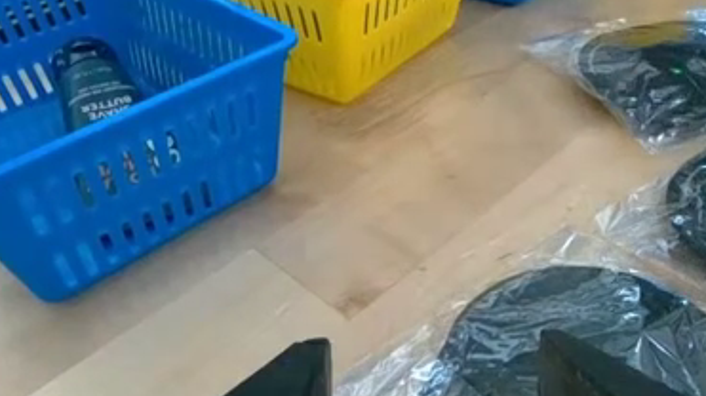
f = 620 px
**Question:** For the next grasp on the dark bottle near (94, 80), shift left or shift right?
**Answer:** left

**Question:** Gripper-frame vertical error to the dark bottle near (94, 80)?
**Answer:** up 0.033m

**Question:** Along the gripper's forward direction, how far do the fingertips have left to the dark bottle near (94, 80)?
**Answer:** approx. 0.159m

